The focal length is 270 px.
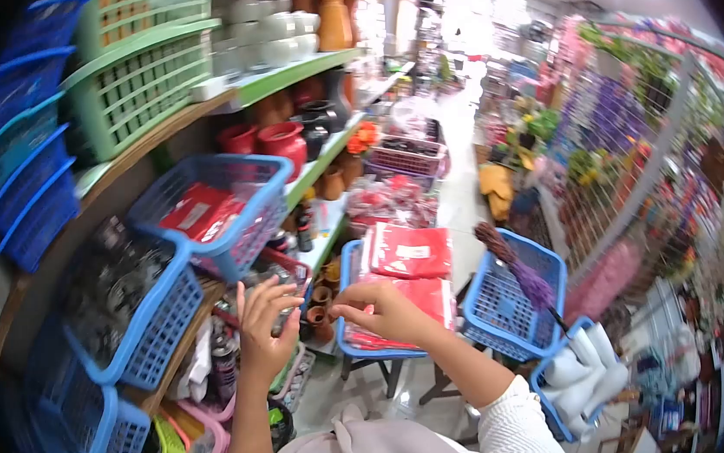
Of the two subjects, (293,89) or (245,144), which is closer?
(245,144)

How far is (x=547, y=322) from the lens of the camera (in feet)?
2.02

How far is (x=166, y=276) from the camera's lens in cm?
33.7

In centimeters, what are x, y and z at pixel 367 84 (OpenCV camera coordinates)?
(2.9, -87.9, 147.3)

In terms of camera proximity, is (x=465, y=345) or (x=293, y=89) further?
(x=293, y=89)

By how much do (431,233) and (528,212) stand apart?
1.05 m

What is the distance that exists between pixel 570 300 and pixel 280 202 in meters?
1.15

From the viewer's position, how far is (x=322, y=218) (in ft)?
4.16

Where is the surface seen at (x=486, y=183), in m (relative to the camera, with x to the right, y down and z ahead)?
(1.153, -0.412, 2.265)

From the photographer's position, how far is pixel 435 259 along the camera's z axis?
0.81 meters

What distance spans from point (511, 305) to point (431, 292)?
1.076 feet

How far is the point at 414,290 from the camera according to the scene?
759 millimetres

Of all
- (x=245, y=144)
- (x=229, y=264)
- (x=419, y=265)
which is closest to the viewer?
(x=229, y=264)

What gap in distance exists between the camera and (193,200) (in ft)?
2.23

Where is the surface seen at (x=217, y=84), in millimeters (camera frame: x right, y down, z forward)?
(-248, -245, 360)

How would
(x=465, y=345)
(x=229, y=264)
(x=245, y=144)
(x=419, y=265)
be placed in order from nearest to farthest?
(x=465, y=345)
(x=229, y=264)
(x=245, y=144)
(x=419, y=265)

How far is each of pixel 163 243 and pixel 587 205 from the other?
144.1 cm

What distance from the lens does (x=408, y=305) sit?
0.32 meters

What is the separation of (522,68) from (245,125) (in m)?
4.23

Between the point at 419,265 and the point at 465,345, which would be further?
the point at 419,265

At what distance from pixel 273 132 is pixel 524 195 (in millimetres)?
1559

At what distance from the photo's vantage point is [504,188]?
2.00 meters

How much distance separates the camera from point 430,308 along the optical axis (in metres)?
0.69
